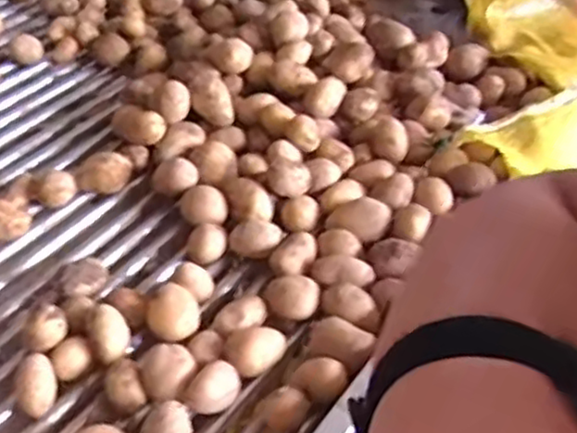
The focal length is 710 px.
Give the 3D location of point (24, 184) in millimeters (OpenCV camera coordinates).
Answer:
(-338, -42, 883)

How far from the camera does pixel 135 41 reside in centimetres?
109.6

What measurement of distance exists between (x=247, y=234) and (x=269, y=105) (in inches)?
8.34

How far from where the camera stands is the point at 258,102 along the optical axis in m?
0.981

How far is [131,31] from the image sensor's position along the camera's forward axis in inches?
43.18

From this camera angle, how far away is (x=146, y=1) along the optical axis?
45.59 inches

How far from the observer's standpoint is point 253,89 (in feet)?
3.349

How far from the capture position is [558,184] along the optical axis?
0.322 m

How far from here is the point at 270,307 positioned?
782 millimetres

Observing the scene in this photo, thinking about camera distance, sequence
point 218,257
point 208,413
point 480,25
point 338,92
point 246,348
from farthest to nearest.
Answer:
1. point 480,25
2. point 338,92
3. point 218,257
4. point 246,348
5. point 208,413

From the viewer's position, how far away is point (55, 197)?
0.879m

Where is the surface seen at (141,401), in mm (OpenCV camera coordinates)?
(-143, 179, 680)

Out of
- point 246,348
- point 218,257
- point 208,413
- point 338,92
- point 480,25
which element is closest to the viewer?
point 208,413

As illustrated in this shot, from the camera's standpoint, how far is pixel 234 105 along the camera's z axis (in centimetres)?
100.5

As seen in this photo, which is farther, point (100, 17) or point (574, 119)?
point (100, 17)

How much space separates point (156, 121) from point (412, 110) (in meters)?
0.352

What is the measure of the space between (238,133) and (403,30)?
1.000ft

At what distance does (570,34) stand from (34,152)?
2.730ft

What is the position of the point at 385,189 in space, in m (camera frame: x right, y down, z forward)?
(0.118, -0.033, 0.906)

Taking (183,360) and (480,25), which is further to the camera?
(480,25)

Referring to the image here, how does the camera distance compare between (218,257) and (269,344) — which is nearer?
(269,344)

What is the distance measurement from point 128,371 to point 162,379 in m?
0.035

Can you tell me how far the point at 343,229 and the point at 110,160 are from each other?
1.004 ft
